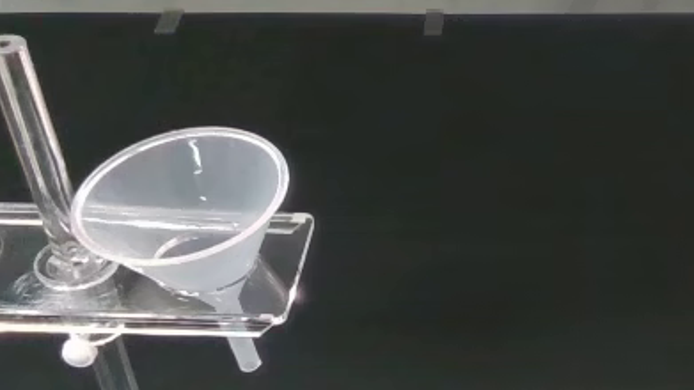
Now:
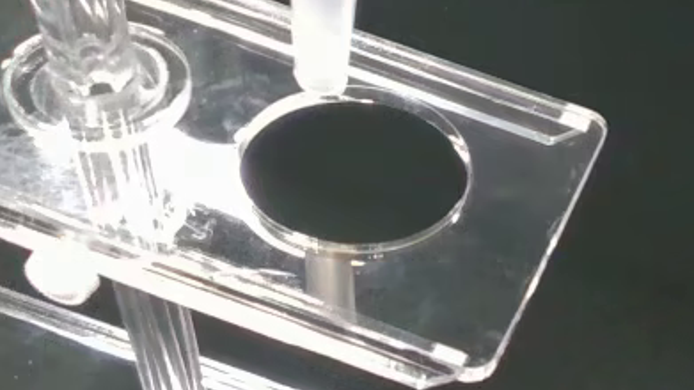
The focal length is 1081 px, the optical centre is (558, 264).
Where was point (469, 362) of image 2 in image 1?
[276, 316]
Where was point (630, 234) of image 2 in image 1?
[379, 295]
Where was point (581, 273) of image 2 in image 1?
[353, 325]
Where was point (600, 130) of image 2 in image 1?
[311, 220]
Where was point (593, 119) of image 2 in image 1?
[307, 216]
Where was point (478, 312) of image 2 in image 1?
[272, 301]
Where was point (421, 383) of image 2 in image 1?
[256, 335]
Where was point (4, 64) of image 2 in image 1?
[34, 260]
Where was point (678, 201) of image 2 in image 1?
[404, 268]
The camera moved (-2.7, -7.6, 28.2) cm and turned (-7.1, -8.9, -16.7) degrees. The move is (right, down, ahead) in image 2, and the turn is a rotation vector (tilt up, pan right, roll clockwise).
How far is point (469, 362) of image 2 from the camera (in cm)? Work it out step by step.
Match in image 1: (276, 316)
Lens distortion: small
With the camera's turn undone = (276, 316) rotated by (7.1, 8.9, 16.7) degrees = (463, 126)
Shift in y = 126 - 362 = -236 px
Pixels from centre = 126 - 264 = -138 px
Depth = (focal length * move down - pixels from centre * move ahead) / shift = (1081 * (-7.6) - (-138) * 28.2) / (-236) = (-8215.6 - (-3891.6)) / (-236) = -4324 / (-236) = 18.3 cm
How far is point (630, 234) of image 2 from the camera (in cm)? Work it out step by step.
Match in image 1: (379, 295)
Lens distortion: small
With the camera's turn undone = (379, 295) rotated by (7.1, 8.9, 16.7) degrees = (564, 135)
Shift in y = 135 - 234 = -99 px
Pixels from centre = 135 - 264 = -129 px
Depth = (focal length * move down - pixels from centre * move ahead) / shift = (1081 * (-7.6) - (-129) * 28.2) / (-99) = (-8215.6 - (-3637.8)) / (-99) = -4577.8 / (-99) = 46.2 cm
